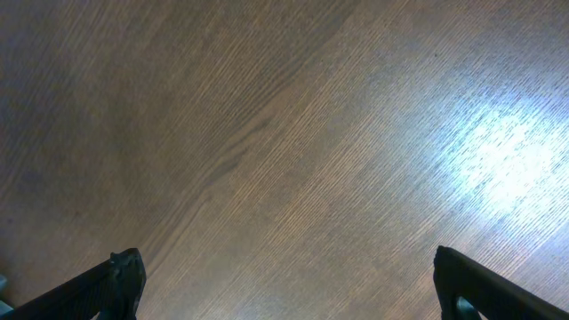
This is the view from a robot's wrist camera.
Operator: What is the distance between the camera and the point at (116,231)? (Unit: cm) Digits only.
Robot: 30.2
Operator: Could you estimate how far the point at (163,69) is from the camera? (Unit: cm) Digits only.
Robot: 27.2
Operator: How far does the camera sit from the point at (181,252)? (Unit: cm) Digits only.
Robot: 30.1
